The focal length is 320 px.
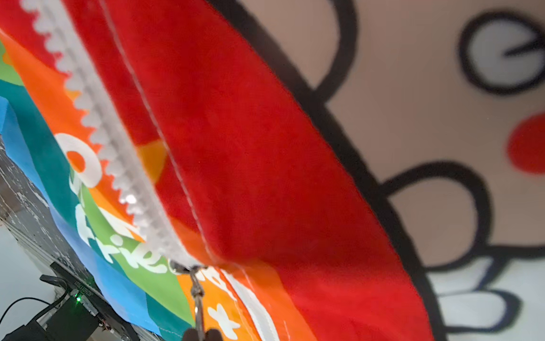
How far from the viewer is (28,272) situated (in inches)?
25.78

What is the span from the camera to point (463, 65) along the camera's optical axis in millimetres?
54

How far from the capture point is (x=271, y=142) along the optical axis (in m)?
0.07

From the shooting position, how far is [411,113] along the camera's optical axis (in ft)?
0.19

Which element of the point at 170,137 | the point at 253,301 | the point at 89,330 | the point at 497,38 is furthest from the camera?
the point at 89,330

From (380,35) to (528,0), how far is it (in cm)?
1.7

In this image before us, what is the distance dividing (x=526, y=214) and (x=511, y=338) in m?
0.04

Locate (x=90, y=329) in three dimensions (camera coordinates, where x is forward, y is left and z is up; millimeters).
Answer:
(445, 279, -227)

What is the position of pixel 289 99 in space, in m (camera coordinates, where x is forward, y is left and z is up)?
(0.063, -0.003, 0.013)

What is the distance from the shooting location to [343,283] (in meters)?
0.09

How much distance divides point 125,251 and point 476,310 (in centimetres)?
13.5

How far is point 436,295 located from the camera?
84 mm

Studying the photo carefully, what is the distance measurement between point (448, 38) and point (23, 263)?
0.87 metres

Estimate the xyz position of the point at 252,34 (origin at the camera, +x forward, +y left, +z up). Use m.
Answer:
(0.056, 0.004, 0.022)

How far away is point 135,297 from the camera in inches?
8.17

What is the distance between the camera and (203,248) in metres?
0.10

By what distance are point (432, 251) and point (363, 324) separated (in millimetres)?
37

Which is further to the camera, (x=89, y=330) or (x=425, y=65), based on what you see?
(x=89, y=330)

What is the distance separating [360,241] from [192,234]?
4.9cm

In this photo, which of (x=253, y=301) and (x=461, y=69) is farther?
(x=253, y=301)

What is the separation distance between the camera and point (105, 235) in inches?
5.57

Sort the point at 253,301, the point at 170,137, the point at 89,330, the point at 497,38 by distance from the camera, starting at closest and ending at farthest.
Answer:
the point at 497,38 → the point at 170,137 → the point at 253,301 → the point at 89,330
